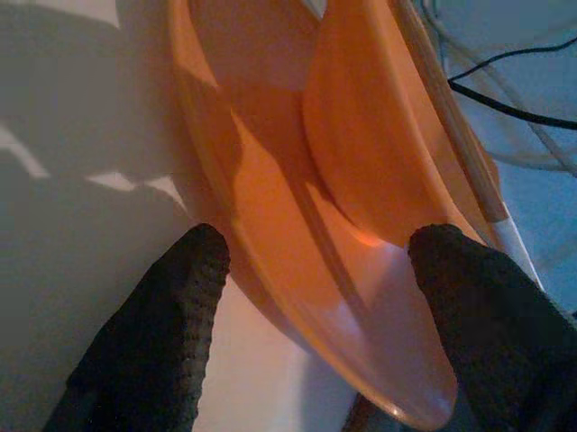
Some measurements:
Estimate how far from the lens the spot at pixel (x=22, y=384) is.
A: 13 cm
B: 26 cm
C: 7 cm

C: 7 cm

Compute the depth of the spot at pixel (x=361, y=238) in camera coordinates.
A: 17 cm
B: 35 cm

A: 17 cm

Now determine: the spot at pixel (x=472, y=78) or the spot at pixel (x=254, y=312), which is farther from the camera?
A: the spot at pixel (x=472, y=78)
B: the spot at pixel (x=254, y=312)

A: the spot at pixel (x=472, y=78)

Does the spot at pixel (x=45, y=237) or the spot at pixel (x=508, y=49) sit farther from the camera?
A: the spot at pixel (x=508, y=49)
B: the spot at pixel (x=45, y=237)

A: the spot at pixel (x=508, y=49)

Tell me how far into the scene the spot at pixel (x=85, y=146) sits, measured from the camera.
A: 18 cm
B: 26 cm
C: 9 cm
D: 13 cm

C: 9 cm

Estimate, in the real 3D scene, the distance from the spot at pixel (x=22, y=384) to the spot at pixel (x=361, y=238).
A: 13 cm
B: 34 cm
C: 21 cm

A: 13 cm

